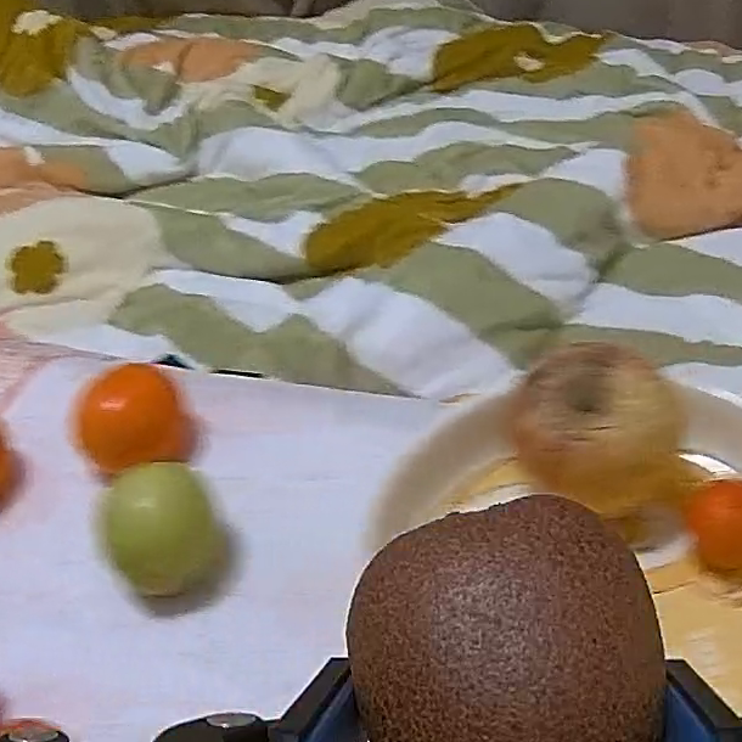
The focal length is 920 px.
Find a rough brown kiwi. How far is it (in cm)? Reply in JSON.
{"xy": [505, 650], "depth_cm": 12.4}
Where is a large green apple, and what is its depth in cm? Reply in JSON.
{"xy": [161, 534], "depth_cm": 34.5}
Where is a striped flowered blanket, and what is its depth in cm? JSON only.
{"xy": [404, 189], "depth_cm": 94.6}
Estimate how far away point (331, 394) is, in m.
0.467
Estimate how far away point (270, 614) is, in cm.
36.2
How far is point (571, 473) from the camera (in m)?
0.344
